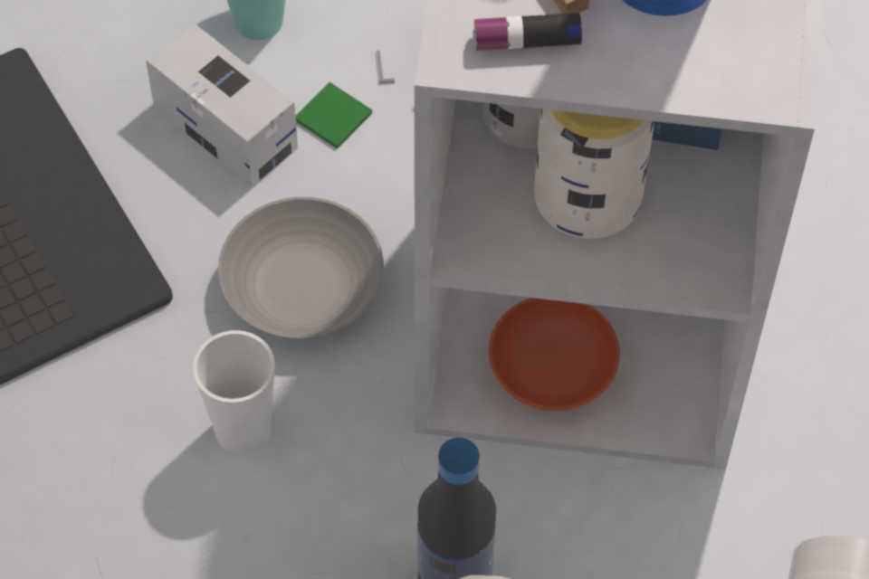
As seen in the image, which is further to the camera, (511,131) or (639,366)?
(639,366)

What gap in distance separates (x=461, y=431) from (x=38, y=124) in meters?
0.490

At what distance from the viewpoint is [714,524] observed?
1896 mm

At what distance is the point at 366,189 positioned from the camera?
2062 millimetres

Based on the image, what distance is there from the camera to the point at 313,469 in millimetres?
1920

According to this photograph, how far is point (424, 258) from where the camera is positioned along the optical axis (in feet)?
5.555

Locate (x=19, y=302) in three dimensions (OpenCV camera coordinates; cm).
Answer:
(-35.8, 1.1, 198.6)

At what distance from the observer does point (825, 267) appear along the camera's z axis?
2.024 meters

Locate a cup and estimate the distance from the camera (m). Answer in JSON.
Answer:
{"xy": [236, 377], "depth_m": 1.907}

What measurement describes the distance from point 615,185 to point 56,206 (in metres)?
0.592

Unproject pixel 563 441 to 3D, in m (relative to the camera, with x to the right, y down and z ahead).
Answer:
(0.108, 0.127, 1.922)

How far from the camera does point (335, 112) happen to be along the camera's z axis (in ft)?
6.881

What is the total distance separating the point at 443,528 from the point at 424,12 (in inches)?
24.49

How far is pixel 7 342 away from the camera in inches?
77.35

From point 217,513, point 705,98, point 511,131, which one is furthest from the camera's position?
point 217,513

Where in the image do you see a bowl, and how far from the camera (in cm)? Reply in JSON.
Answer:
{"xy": [300, 267], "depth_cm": 201.5}

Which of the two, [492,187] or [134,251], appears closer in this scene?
[492,187]

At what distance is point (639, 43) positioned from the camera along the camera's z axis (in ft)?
5.010

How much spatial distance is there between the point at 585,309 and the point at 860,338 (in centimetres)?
24.3
